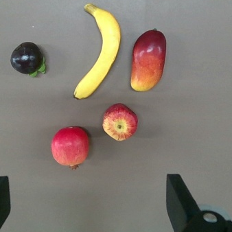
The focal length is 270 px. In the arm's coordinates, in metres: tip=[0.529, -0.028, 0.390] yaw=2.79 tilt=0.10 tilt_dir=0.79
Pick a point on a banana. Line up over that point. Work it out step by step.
Banana: at (102, 50)
Where the gripper would land: (109, 76)
Offset right in the picture ≈ -0.012 m
Offset up in the picture ≈ 0.056 m
Picture right, in the arm's axes = (cos(yaw), sin(yaw)) = (cos(2.79), sin(2.79)) = (-0.939, 0.344)
Picture up, in the arm's axes = (-sin(yaw), cos(yaw)) = (-0.344, -0.939)
Move = offset right × picture right + offset up × picture up = -0.012 × (-0.939, 0.344) + 0.056 × (-0.344, -0.939) = (-0.008, -0.057) m
Target = tip + move = (0.529, -0.028) + (-0.008, -0.057) = (0.521, -0.085) m
Distance to move = √((-0.008)² + (-0.057)²) = 0.058 m
Already lined up (within 0.02 m)? 0.058 ≥ 0.02, so no
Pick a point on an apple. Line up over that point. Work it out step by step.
Apple: at (119, 122)
Where the gripper would land: (109, 76)
Offset right in the picture ≈ 0.020 m
Offset up in the picture ≈ -0.079 m
Picture right, in the arm's axes = (cos(yaw), sin(yaw)) = (cos(2.79), sin(2.79)) = (-0.939, 0.344)
Picture up, in the arm's axes = (-sin(yaw), cos(yaw)) = (-0.344, -0.939)
Move = offset right × picture right + offset up × picture up = 0.020 × (-0.939, 0.344) + (-0.079) × (-0.344, -0.939) = (0.008, 0.081) m
Target = tip + move = (0.529, -0.028) + (0.008, 0.081) = (0.537, 0.053) m
Distance to move = √(0.008² + 0.081²) = 0.081 m
Already lined up (within 0.02 m)? 0.081 ≥ 0.02, so no
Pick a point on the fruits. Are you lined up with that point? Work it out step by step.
Fruits: at (70, 147)
Where the gripper would land: (109, 76)
Offset right in the picture ≈ -0.077 m
Offset up in the picture ≈ -0.128 m
Picture right, in the arm's axes = (cos(yaw), sin(yaw)) = (cos(2.79), sin(2.79)) = (-0.939, 0.344)
Picture up, in the arm's axes = (-sin(yaw), cos(yaw)) = (-0.344, -0.939)
Move = offset right × picture right + offset up × picture up = -0.077 × (-0.939, 0.344) + (-0.128) × (-0.344, -0.939) = (0.116, 0.094) m
Target = tip + move = (0.529, -0.028) + (0.116, 0.094) = (0.645, 0.066) m
Distance to move = √(0.116² + 0.094²) = 0.149 m
Lined up (within 0.02 m)? 0.149 ≥ 0.02, so no
